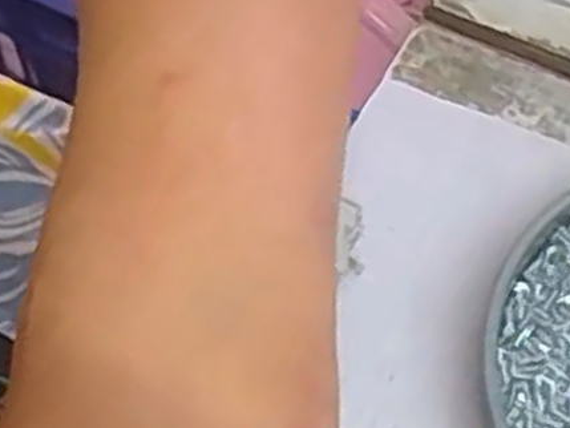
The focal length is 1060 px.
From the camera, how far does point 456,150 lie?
34.6cm

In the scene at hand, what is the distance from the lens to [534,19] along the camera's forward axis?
35.7 centimetres

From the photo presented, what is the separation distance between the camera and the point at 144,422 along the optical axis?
0.164 meters

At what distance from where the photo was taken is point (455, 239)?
33.2 cm

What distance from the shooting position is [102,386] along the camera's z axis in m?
0.166

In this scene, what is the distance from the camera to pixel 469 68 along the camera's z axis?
361mm

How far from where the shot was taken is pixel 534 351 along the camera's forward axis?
0.289 metres

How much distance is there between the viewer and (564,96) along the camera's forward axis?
35.1 cm

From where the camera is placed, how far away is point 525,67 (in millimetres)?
357
